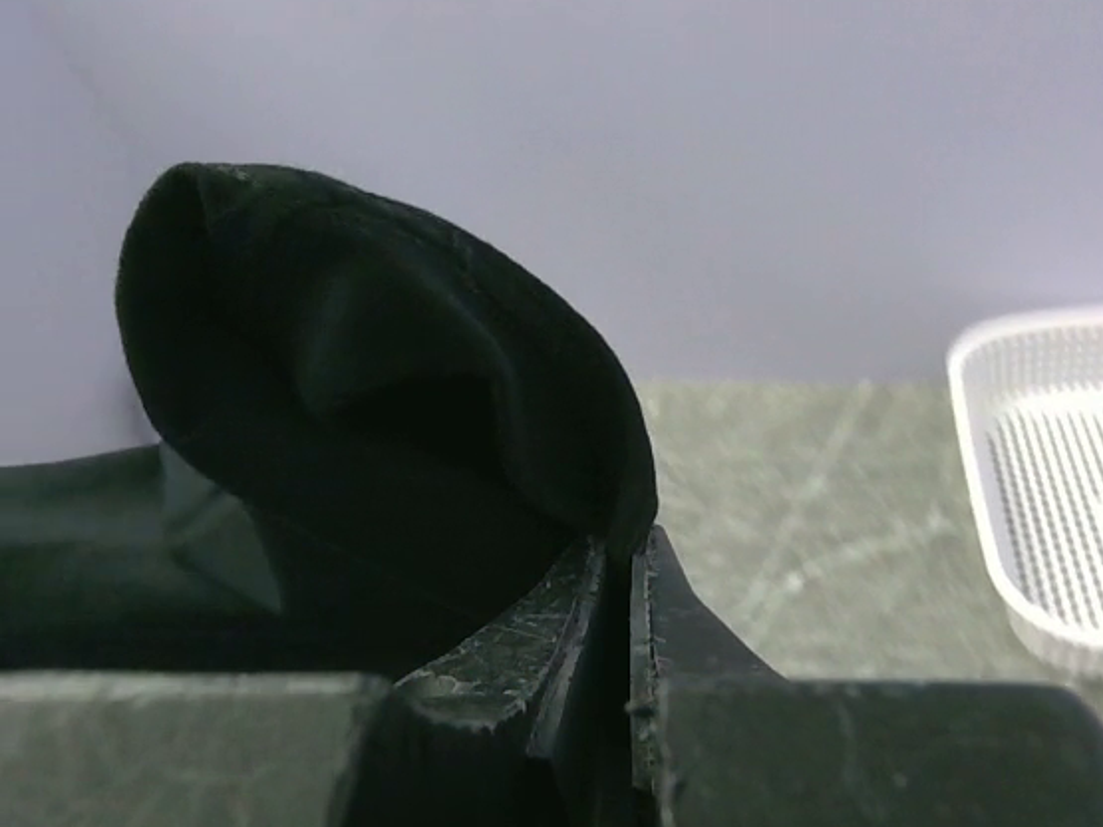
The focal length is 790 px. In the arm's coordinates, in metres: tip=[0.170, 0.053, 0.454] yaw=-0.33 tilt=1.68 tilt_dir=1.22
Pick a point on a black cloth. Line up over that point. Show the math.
Black cloth: pixel (412, 426)
Going straight down, the gripper lands at: (623, 540)
Gap right in the picture ~ -0.035 m
Gap up in the picture ~ 0.013 m
Picture right, in the arm's axes = (cos(yaw), sin(yaw)) = (cos(-0.33), sin(-0.33)) = (0.946, -0.324)
Picture up, in the arm's axes = (-sin(yaw), cos(yaw)) = (0.324, 0.946)
Move = gap right * picture right + gap up * picture up = -0.035 * (0.946, -0.324) + 0.013 * (0.324, 0.946) = (-0.029, 0.024) m
Goal = tip + move = (0.170, 0.053) + (-0.029, 0.024) = (0.141, 0.077) m
Distance to move = sqrt((-0.029)**2 + 0.024**2) = 0.038 m
Lined up to begin with (within 0.02 m)? 0.038 >= 0.02, so no
